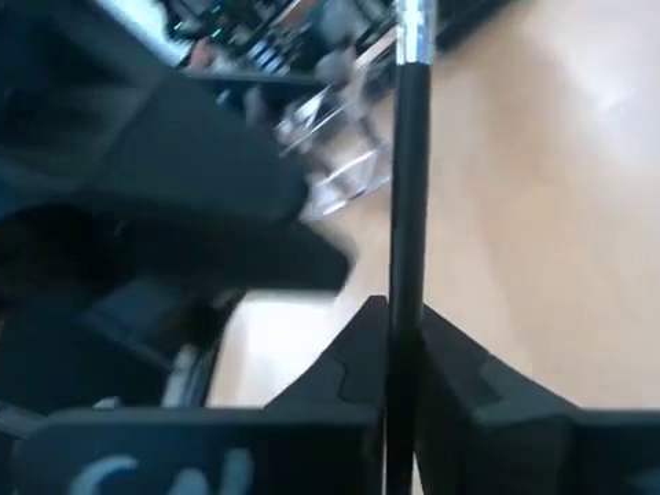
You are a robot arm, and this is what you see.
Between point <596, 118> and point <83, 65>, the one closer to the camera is point <83, 65>.
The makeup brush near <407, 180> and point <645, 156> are 20.0 centimetres apart.
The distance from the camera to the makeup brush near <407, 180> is 7.7 centimetres.
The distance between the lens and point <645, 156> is 21.2 centimetres.
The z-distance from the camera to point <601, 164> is 22.9 centimetres.
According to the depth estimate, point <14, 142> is 8.6 centimetres from the camera.
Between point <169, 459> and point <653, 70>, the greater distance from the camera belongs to point <653, 70>.
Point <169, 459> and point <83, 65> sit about 8.3 centimetres from each other.
